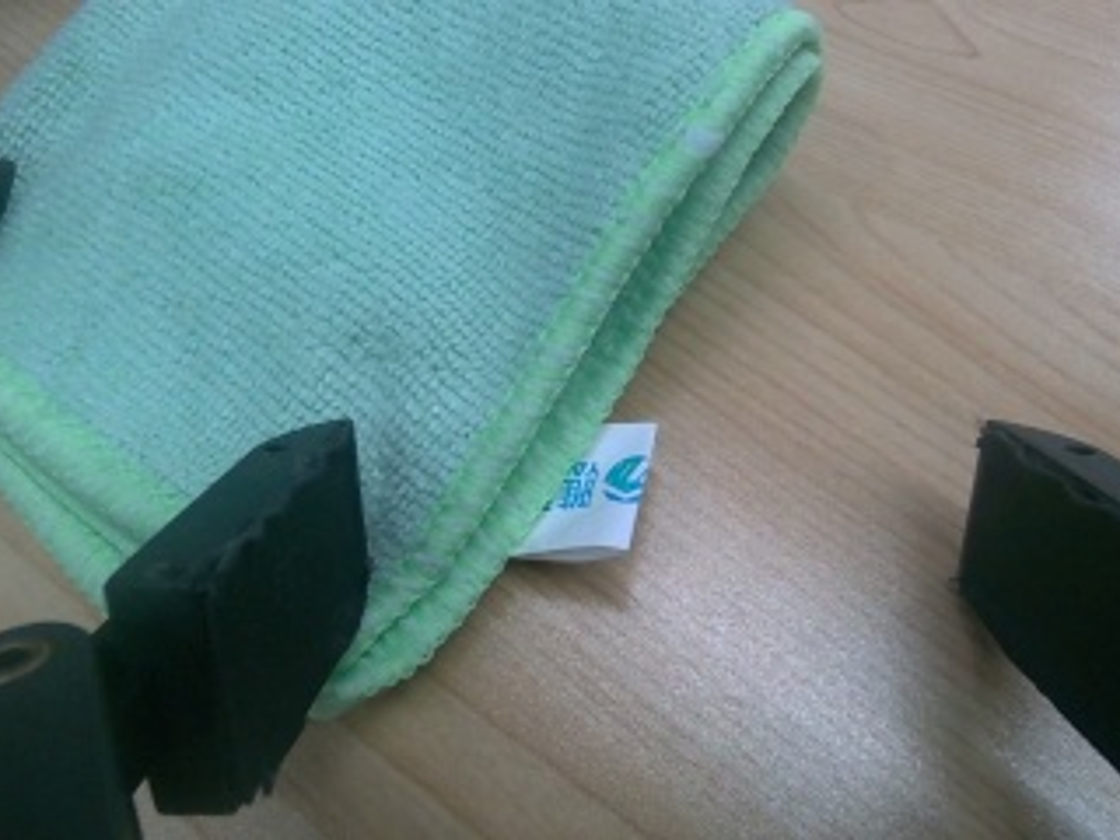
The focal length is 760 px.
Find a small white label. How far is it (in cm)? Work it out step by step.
Position in the image: (600, 488)
Edge pixels: (565, 562), (654, 424)
Apparent span = sqrt((654 - 565)^2 + (562 - 424)^2) = 164 px
Physical span: about 2.2 cm
Distance = focal length * physical span / apparent span = 760 * 2.2 / 164 = 10.2 cm
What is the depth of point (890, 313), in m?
0.12
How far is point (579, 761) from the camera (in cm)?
9.3
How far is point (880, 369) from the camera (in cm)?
11.7
